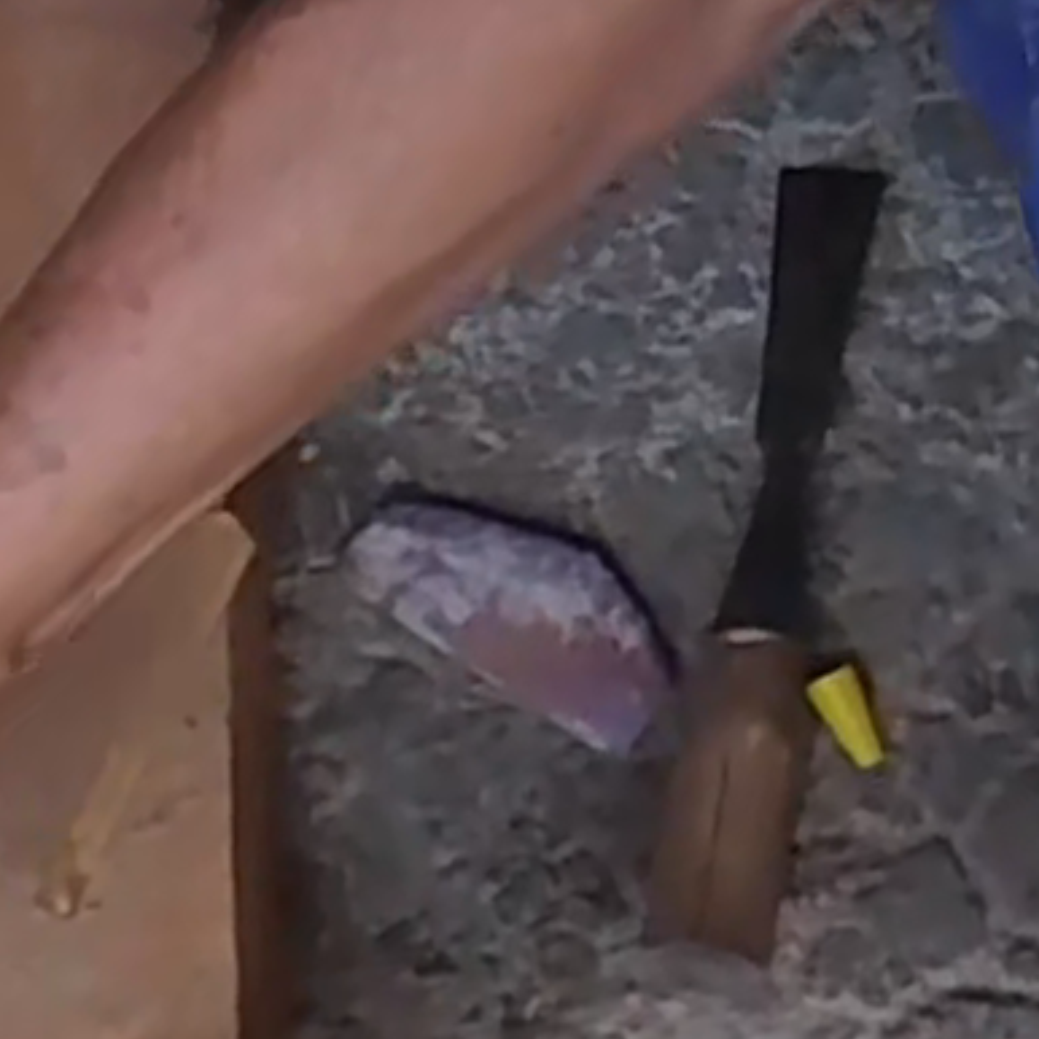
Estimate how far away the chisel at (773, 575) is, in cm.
63.7
